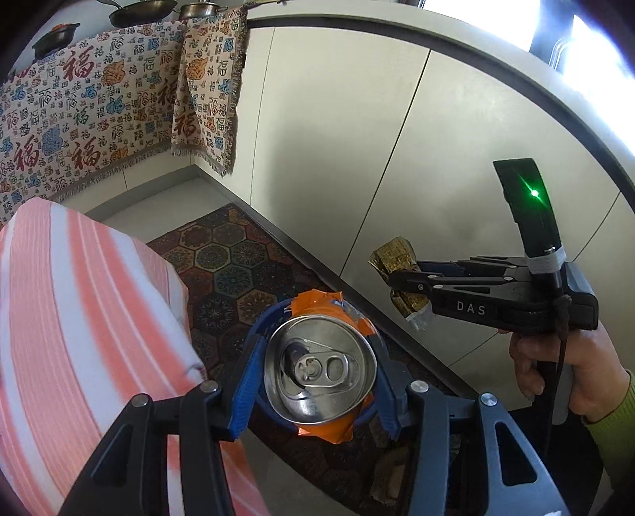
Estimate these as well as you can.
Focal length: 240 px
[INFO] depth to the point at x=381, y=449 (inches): 19.0
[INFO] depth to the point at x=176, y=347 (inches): 5.4
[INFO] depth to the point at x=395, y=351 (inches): 26.4
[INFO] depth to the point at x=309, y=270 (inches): 32.2
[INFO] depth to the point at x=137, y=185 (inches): 30.9
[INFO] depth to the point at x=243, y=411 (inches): 3.0
